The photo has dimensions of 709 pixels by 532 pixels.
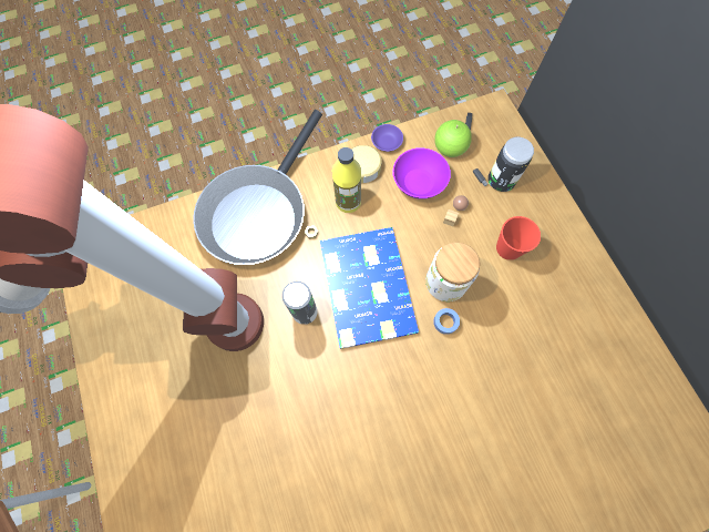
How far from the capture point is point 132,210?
2.032 metres

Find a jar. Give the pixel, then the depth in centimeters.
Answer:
(452, 272), 81.5 centimeters

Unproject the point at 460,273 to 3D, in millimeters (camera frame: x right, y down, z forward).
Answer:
(195, 13, 814)

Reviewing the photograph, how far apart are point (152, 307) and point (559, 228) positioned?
35.45 inches

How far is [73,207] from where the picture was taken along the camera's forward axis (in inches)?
14.86

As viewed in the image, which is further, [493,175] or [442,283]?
[493,175]

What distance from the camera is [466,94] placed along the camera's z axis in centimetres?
222.8

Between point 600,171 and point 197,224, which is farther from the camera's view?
point 600,171

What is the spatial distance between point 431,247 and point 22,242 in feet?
2.442

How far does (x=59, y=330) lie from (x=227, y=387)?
1.383 metres

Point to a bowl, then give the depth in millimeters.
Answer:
(387, 137), 1062 millimeters

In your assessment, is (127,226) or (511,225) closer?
(127,226)

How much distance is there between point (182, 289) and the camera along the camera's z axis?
60.5 centimetres

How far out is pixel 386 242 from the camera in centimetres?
96.0

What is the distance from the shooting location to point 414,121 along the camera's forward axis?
3.549 feet

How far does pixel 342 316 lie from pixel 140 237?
484 mm

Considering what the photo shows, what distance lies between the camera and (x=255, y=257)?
37.84 inches

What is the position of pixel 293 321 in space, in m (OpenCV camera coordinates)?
(-0.128, 0.116, 0.916)

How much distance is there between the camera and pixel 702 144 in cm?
77.0

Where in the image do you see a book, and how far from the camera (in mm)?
(368, 288), 925 mm
